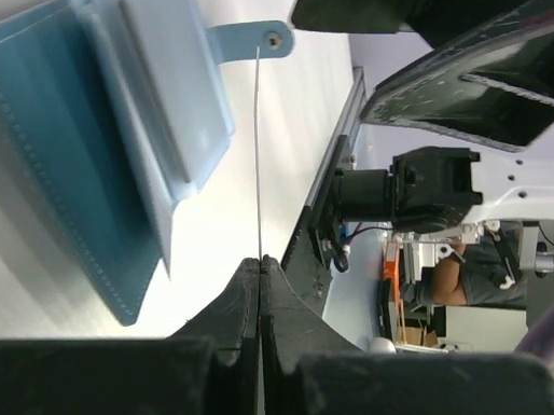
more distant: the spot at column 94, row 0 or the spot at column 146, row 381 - the spot at column 94, row 0
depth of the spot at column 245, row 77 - 30.0 centimetres
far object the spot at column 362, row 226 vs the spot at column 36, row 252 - the spot at column 362, row 226
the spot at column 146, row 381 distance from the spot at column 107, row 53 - 15.6 centimetres
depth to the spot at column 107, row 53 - 15.8 centimetres
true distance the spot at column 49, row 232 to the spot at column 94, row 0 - 8.8 centimetres
